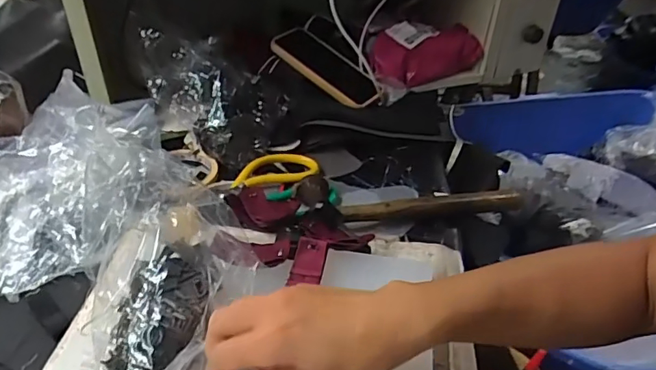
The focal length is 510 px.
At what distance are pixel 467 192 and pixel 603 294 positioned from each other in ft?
0.744

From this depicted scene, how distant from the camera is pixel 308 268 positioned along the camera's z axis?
40.6 centimetres

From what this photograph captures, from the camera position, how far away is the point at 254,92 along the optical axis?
679 mm

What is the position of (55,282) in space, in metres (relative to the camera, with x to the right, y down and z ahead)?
(-0.255, 0.091, 0.451)

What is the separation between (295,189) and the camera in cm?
54.8

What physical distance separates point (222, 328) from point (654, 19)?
94.67 inches

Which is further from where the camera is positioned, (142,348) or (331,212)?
(331,212)

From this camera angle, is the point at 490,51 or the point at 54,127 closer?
the point at 54,127

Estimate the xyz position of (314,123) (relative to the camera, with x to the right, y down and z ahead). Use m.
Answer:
(-0.018, -0.073, 0.612)

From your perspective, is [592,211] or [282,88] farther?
[592,211]

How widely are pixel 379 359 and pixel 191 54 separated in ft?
1.549

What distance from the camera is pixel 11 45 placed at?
759mm

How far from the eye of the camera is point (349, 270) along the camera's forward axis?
439mm

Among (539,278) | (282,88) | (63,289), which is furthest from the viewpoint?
(282,88)

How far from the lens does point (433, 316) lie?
30.4 centimetres

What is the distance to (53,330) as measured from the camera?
1.358 ft

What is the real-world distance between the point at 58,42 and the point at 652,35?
6.873 feet

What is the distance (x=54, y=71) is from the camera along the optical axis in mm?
790

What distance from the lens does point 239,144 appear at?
607 millimetres

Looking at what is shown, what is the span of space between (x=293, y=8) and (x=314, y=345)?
593mm

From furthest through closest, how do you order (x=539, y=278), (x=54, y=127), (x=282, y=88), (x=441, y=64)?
(x=441, y=64) → (x=282, y=88) → (x=54, y=127) → (x=539, y=278)

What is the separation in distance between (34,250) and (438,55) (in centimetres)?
59.8

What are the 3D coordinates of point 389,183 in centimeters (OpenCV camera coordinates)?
(6.9, -0.2, 59.5)
